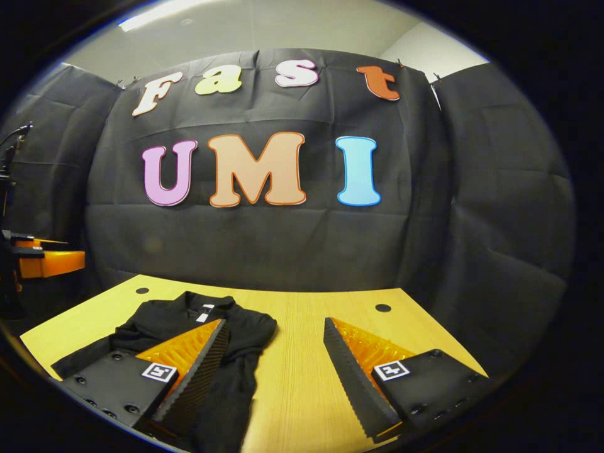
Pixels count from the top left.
What's the distance from my viewpoint to pixel (206, 192)? A rough figure will do. Answer in a sentence.

The depth of pixel (206, 192) is 69 cm.

Could you estimate how far pixel (241, 194) is from the camera? A rough figure will do. Answer in a sentence.

In camera coordinates, pixel (241, 194) has a depth of 70 cm.

What's the distance from my viewpoint to pixel (418, 255)? A rough figure will do. Answer in a sentence.

The depth of pixel (418, 255) is 78 cm.

camera to pixel (394, 206) distance pls
A rough figure will do. Answer in a sentence.

Measured from the camera, pixel (394, 206) is 74 cm away.

